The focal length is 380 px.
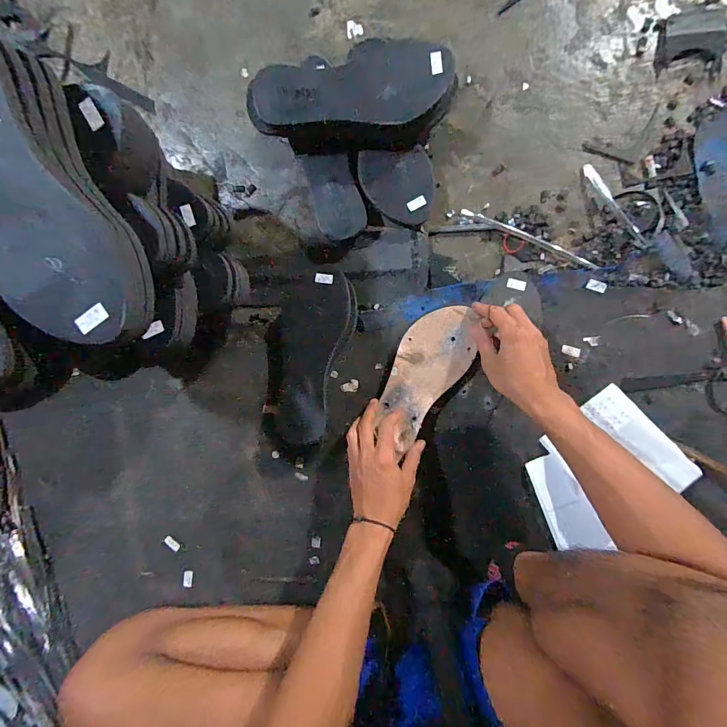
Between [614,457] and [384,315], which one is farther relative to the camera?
[384,315]

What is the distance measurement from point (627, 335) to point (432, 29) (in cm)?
49.1

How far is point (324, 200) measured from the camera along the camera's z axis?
1.732ft

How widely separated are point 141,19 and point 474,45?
1.570 ft

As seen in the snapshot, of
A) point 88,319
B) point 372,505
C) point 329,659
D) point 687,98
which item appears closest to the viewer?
point 88,319

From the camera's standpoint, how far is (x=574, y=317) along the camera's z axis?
20.45 inches

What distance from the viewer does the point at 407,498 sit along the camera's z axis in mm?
473

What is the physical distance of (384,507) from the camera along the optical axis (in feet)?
1.465

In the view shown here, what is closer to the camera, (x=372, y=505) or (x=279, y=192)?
(x=372, y=505)

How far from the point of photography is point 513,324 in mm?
447

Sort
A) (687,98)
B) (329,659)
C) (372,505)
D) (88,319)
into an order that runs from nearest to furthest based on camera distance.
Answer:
1. (88,319)
2. (329,659)
3. (372,505)
4. (687,98)

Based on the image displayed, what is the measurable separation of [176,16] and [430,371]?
2.040 ft

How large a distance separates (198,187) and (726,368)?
758 mm

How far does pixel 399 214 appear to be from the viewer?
0.529m

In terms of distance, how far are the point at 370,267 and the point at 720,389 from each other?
488 mm

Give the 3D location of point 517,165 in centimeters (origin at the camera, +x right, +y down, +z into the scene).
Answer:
(21.2, -27.3, 52.9)

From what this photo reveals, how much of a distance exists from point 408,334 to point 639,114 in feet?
1.378

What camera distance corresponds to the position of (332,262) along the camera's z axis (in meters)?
0.530

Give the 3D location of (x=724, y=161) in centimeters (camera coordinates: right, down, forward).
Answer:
(46.7, -26.1, 49.6)

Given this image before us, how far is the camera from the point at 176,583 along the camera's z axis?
551mm

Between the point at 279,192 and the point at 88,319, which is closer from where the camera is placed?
the point at 88,319

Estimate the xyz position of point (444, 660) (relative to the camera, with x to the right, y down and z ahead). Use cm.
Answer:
(8.8, 32.4, 41.8)

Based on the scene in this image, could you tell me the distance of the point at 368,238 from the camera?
1.754 feet
